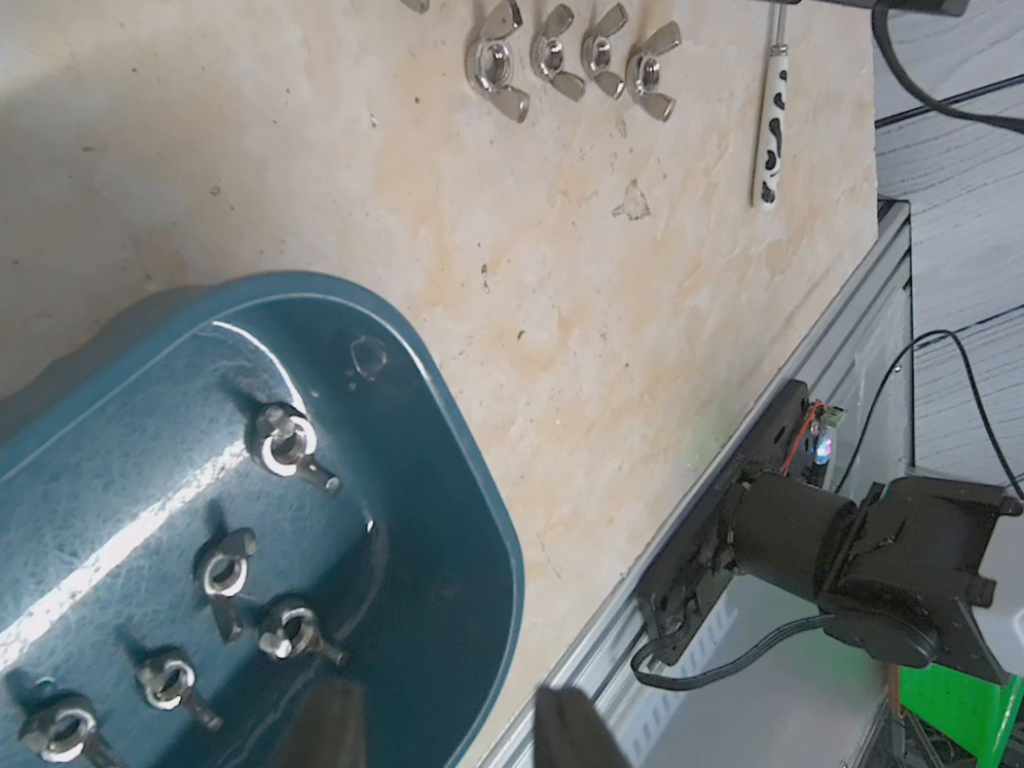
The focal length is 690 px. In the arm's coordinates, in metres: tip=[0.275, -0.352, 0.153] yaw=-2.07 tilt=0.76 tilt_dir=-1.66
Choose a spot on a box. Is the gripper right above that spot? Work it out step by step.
Box: at (483, 516)
Spot straight below the gripper: (116, 432)
Gap right in the picture ≈ 0.086 m
Gap up in the picture ≈ -0.030 m
Picture right, in the arm's axes = (cos(yaw), sin(yaw)) = (cos(-2.07), sin(-2.07)) = (-0.479, -0.878)
Picture up, in the arm's axes = (-sin(yaw), cos(yaw)) = (0.878, -0.479)
Move = gap right * picture right + gap up * picture up = 0.086 * (-0.479, -0.878) + (-0.030) * (0.878, -0.479) = (-0.068, -0.061) m
New position = tip + move = (0.275, -0.352) + (-0.068, -0.061) = (0.207, -0.413) m
Distance to move = sqrt((-0.068)^2 + (-0.061)^2) = 0.091 m
Lined up (within 0.02 m)? 0.091 >= 0.02, so no
